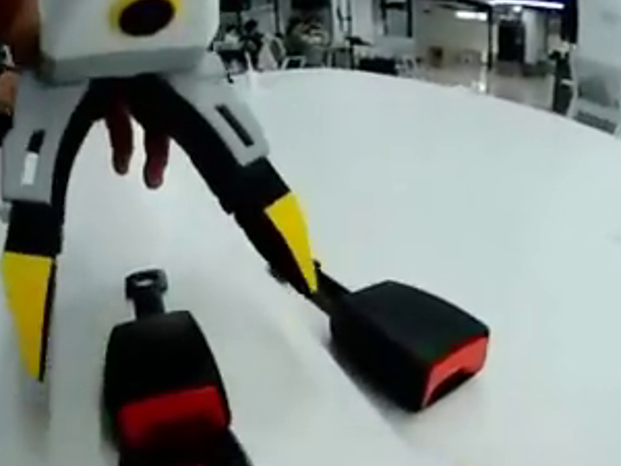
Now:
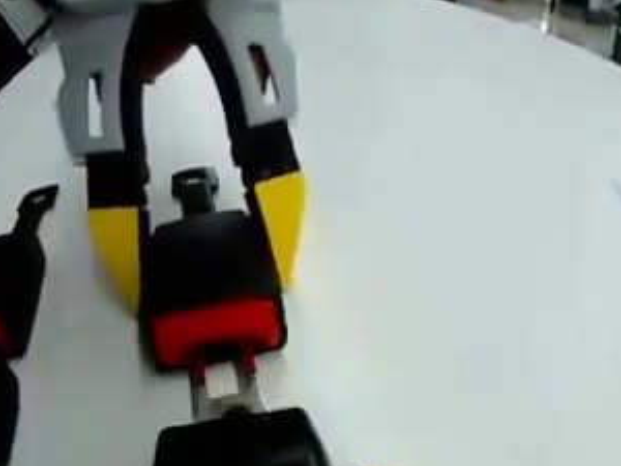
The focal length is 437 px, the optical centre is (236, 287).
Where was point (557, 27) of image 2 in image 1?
[495, 86]
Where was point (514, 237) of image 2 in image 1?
[557, 283]
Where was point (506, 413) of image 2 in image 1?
[601, 398]
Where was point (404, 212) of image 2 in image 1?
[478, 275]
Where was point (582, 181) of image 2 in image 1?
[584, 232]
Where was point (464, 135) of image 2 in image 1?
[488, 207]
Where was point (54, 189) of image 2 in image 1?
[154, 272]
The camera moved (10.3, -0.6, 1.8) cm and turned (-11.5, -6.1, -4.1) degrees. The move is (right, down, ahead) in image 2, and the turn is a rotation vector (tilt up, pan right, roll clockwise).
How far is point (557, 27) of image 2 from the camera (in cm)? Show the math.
In image 1: (495, 86)
Lens distortion: too large to triangulate
Depth ≈ 351.4 cm
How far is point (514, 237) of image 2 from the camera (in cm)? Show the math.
In image 1: (557, 283)
Lens distortion: too large to triangulate
Depth ≈ 20.1 cm
